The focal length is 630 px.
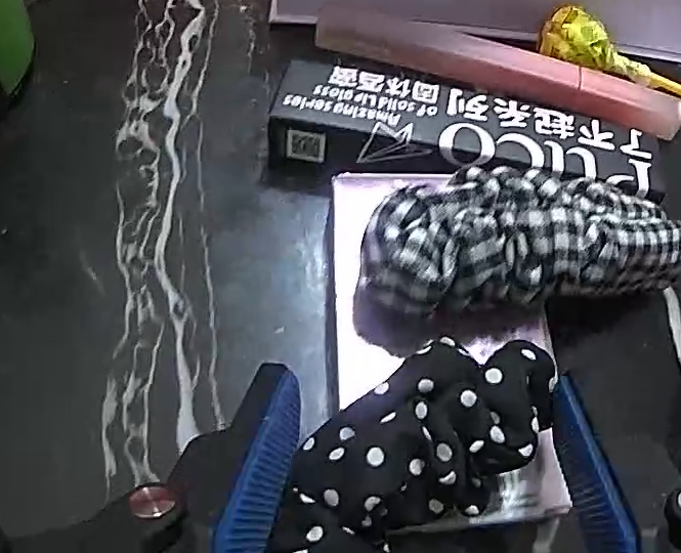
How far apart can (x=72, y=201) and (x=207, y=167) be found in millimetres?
42

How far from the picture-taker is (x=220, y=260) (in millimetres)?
166

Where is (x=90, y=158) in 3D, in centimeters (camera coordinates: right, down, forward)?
(-7.7, -3.4, 17.9)

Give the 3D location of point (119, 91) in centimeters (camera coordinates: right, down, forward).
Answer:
(-7.5, -5.9, 19.3)

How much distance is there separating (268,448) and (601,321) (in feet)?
0.344

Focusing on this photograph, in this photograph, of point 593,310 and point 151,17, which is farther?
point 151,17

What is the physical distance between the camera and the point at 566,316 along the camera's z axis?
0.534ft

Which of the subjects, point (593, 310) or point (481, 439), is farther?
point (593, 310)

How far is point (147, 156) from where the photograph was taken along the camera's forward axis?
181mm

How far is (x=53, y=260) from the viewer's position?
162 mm

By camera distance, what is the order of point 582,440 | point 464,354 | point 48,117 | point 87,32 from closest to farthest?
point 582,440 → point 464,354 → point 48,117 → point 87,32

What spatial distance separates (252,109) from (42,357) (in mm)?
99

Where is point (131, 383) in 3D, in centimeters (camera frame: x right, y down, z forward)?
(-5.1, 2.7, 14.7)

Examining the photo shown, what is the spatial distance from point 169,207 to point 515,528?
0.405ft

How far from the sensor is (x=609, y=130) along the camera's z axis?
0.568 ft

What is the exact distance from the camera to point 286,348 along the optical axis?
0.155 m

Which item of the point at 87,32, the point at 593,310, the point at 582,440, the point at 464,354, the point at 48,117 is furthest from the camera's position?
the point at 87,32

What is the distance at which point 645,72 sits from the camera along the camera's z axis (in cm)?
19.4

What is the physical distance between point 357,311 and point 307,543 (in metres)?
0.059

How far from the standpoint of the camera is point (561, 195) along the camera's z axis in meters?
0.138

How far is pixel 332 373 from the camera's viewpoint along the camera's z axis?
15.2cm

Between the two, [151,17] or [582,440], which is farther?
[151,17]

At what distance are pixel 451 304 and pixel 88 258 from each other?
0.322 feet
